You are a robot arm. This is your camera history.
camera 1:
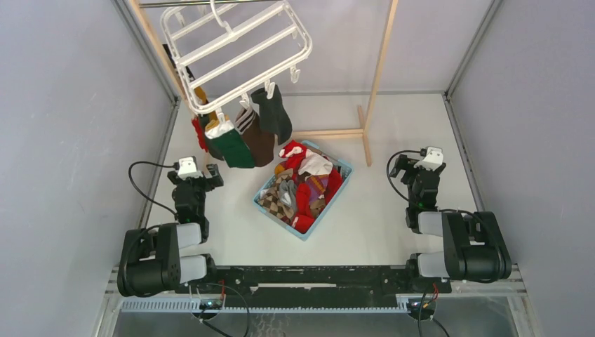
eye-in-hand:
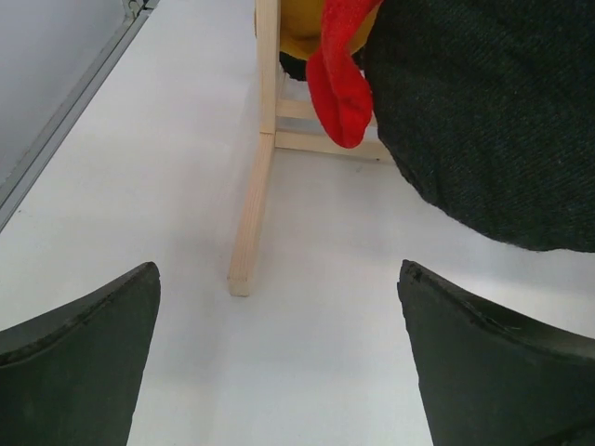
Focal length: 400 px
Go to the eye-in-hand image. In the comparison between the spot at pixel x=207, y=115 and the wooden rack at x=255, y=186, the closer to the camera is the wooden rack at x=255, y=186.
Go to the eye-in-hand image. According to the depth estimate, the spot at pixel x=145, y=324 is 5 inches from the camera.
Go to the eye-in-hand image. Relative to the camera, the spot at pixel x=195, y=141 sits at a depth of 13 inches.
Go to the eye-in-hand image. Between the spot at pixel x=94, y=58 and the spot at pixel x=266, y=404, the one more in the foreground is the spot at pixel x=266, y=404.
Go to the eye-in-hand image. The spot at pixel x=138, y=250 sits 10 inches from the camera.
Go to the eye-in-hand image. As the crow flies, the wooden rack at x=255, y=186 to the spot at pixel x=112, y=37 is 12 inches.
